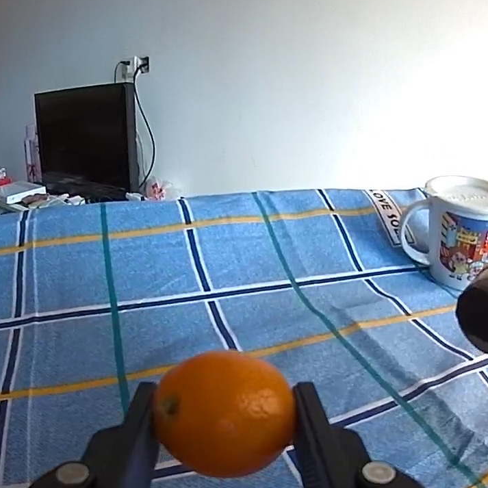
Q1. Which half of a non-mirrored copy of this photo contains the printed mug, left or right?
A1. right

Q2. Assuming the orange at (224, 408) and the printed mug were identical in real size, which would cover fewer pixels, the orange at (224, 408) or the printed mug?
A2. the printed mug

Q3. Would `dist(the orange at (224, 408)) > dist(the printed mug)` evaluate to true, with dist measured from the camera?
A3. no

Q4. In top-left-origin pixel coordinates, would checking whether the y of the orange at (224, 408) is below the y of the printed mug numerically return true?
A4. no

Q5. Starting a slow upward pan at the bottom of the picture, which would a viewer see before the other: the printed mug or the orange at (224, 408)?
A5. the orange

Q6. For a person facing the camera, which one is on their left, the orange at (224, 408) or the printed mug?
A6. the printed mug

